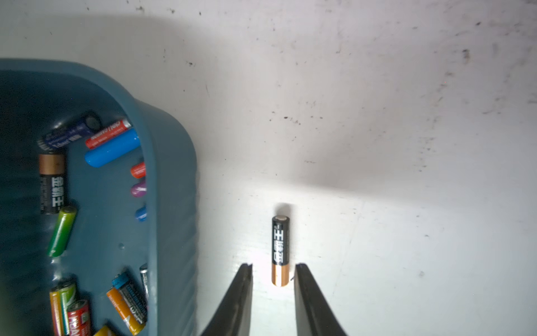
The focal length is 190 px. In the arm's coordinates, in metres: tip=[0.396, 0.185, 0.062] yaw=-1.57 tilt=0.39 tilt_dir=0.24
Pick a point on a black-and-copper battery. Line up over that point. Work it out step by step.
Black-and-copper battery: pixel (280, 221)
Where the gripper would land: (275, 235)
Gap right in the picture ~ 0.004 m
Gap up in the picture ~ 0.010 m
Picture right, in the arm's axes = (cos(yaw), sin(yaw)) = (cos(-1.57), sin(-1.57)) = (0.001, -1.000)
Picture up, in the arm's axes = (-sin(yaw), cos(yaw)) = (1.000, 0.001)
Move = gap right * picture right + gap up * picture up = 0.004 * (0.001, -1.000) + 0.010 * (1.000, 0.001) = (0.010, -0.004) m
New position = tip + move = (0.396, 0.185) + (0.010, -0.004) = (0.406, 0.181) m
Distance to move = sqrt(0.010**2 + (-0.004)**2) = 0.011 m
Lined up already (within 0.02 m)? 0.011 < 0.02, so yes
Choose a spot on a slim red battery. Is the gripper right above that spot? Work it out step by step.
Slim red battery: pixel (120, 126)
Where the gripper would land: (275, 235)
Gap right in the picture ~ -0.121 m
Gap up in the picture ~ 0.075 m
Picture right, in the arm's axes = (cos(yaw), sin(yaw)) = (cos(-1.57), sin(-1.57)) = (0.001, -1.000)
Picture up, in the arm's axes = (-sin(yaw), cos(yaw)) = (1.000, 0.001)
Move = gap right * picture right + gap up * picture up = -0.121 * (0.001, -1.000) + 0.075 * (1.000, 0.001) = (0.075, 0.121) m
New position = tip + move = (0.396, 0.185) + (0.075, 0.121) = (0.471, 0.306) m
Distance to move = sqrt(0.075**2 + 0.121**2) = 0.142 m
Lined up (within 0.02 m)? 0.142 >= 0.02, so no
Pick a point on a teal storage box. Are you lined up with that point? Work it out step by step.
Teal storage box: pixel (49, 91)
Where the gripper would land: (275, 235)
Gap right in the picture ~ -0.148 m
Gap up in the picture ~ 0.093 m
Picture right, in the arm's axes = (cos(yaw), sin(yaw)) = (cos(-1.57), sin(-1.57)) = (0.001, -1.000)
Picture up, in the arm's axes = (-sin(yaw), cos(yaw)) = (1.000, 0.001)
Move = gap right * picture right + gap up * picture up = -0.148 * (0.001, -1.000) + 0.093 * (1.000, 0.001) = (0.093, 0.148) m
New position = tip + move = (0.396, 0.185) + (0.093, 0.148) = (0.489, 0.333) m
Distance to move = sqrt(0.093**2 + 0.148**2) = 0.175 m
Lined up (within 0.02 m)? 0.175 >= 0.02, so no
